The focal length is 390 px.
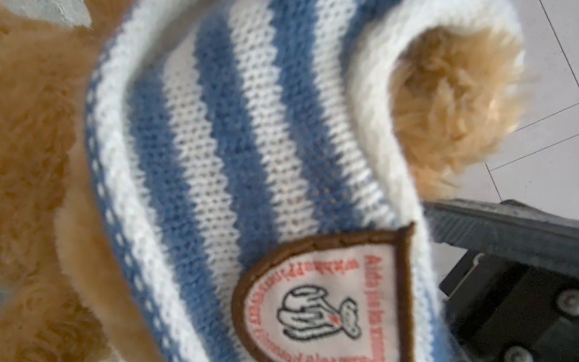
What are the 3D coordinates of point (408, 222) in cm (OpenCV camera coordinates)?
(2.1, 0.8, 7.5)

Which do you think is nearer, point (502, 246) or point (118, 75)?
point (118, 75)

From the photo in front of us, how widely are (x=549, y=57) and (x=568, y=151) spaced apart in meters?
0.127

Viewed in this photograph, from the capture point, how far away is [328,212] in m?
0.074

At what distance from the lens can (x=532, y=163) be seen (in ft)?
2.146

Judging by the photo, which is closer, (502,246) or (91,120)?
(91,120)

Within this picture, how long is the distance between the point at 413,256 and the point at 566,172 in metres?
0.676

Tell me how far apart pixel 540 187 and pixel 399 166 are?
0.670 metres

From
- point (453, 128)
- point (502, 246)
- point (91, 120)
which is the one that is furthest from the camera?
point (502, 246)

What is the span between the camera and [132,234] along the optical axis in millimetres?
69

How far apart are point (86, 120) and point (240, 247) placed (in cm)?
3.7

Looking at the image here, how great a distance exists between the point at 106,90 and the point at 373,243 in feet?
0.183

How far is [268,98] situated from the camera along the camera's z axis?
72 mm

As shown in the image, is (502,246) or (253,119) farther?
(502,246)

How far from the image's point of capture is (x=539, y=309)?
12.5 centimetres

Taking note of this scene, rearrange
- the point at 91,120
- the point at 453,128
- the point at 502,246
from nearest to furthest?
1. the point at 91,120
2. the point at 453,128
3. the point at 502,246

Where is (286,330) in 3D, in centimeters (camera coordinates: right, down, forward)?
(-0.1, 2.8, 7.6)

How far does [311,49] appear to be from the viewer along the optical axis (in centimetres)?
7.3

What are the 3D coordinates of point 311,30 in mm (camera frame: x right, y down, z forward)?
(3, -24, 74)

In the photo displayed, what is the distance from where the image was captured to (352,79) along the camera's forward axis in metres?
0.074

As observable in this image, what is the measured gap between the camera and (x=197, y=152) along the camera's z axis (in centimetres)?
7.4

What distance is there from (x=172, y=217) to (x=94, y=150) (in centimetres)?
1.9

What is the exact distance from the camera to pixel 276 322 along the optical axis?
0.076 meters
